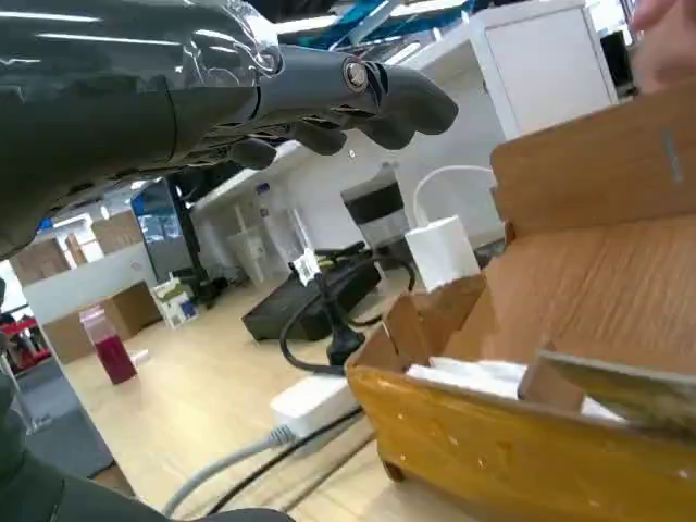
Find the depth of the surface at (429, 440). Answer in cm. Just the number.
16

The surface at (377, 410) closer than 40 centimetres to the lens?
Yes.

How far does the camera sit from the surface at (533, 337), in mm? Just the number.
190

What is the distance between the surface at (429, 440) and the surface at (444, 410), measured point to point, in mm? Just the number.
22

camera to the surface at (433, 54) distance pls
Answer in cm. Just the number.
44

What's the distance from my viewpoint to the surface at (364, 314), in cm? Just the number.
51

